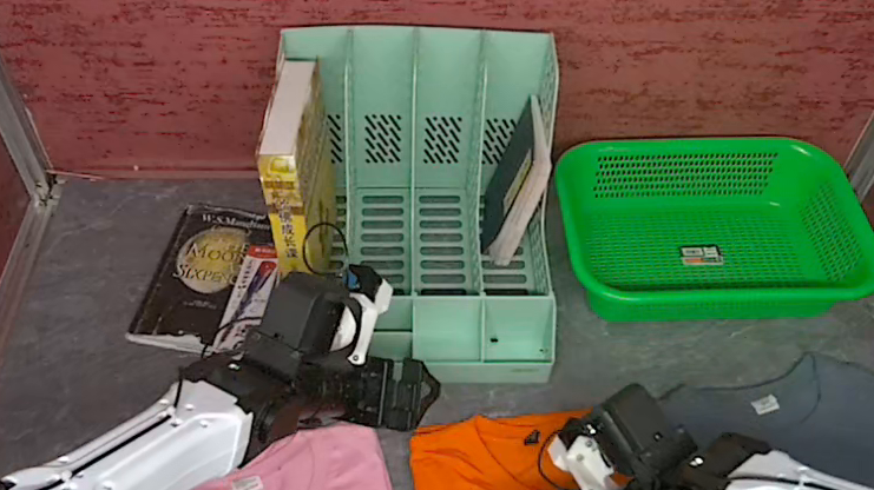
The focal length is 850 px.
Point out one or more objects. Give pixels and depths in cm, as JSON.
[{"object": "green plastic basket", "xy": [652, 231], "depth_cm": 117.1}, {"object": "thin book in organizer", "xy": [518, 190], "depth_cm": 103.1}]
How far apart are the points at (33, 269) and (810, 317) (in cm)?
102.4
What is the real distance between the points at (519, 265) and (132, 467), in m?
0.69
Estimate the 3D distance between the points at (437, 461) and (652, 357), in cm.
30.8
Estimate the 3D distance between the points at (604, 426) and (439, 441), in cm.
24.3
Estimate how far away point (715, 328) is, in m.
1.08
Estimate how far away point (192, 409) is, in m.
0.59
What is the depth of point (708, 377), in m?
1.03
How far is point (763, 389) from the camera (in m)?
1.00
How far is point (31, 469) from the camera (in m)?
0.50
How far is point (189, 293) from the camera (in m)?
1.08
